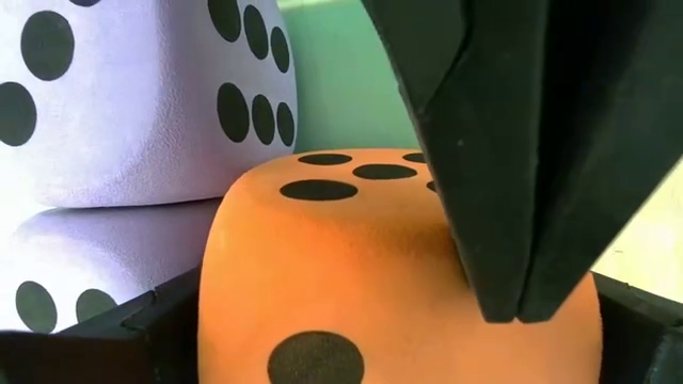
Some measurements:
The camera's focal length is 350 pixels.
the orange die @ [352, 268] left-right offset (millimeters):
8 left
